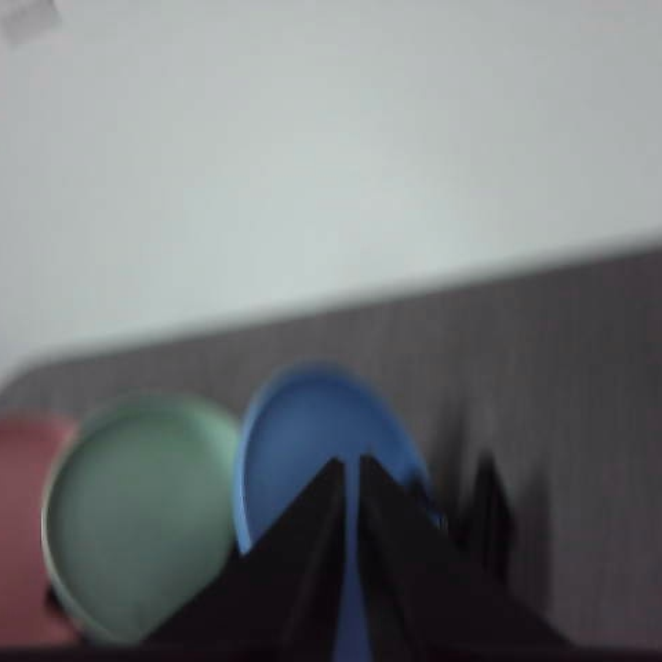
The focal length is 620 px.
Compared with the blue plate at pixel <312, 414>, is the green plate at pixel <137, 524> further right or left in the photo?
left

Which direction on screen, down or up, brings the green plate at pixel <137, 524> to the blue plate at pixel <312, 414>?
up

